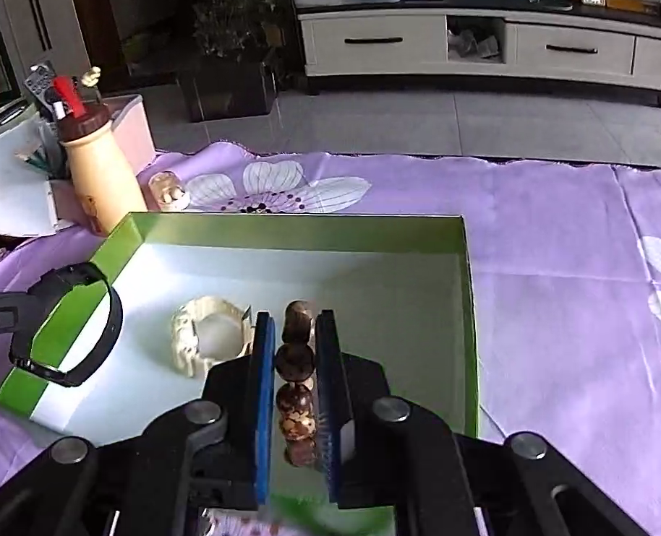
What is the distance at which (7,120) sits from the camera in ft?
1.582

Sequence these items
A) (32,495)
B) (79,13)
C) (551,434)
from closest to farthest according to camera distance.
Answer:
(32,495), (551,434), (79,13)

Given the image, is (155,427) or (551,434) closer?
(155,427)

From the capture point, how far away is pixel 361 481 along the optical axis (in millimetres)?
73

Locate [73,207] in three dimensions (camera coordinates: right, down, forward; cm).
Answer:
(-30.1, -6.4, 45.7)

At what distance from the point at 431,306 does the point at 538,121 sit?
1470 millimetres

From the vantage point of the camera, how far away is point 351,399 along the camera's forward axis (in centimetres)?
8.9

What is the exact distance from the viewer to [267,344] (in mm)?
107

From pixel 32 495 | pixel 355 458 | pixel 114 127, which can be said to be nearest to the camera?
pixel 32 495

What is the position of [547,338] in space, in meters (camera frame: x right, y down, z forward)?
(0.162, 0.056, 0.304)

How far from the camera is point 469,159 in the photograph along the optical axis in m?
0.499

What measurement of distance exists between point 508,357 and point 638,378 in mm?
106

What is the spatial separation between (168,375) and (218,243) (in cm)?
11.6

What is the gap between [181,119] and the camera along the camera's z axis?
185.0 cm

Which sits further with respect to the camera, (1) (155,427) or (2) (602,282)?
(2) (602,282)

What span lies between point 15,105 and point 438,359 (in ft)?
2.221

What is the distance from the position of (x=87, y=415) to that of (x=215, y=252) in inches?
6.76

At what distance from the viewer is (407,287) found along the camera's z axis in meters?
0.352

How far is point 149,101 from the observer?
213.0 cm

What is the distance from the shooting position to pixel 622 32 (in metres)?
1.331

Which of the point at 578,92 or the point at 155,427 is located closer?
the point at 155,427

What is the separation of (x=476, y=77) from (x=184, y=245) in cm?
169.5

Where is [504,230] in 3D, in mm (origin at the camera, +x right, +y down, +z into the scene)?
(165, -32, 399)
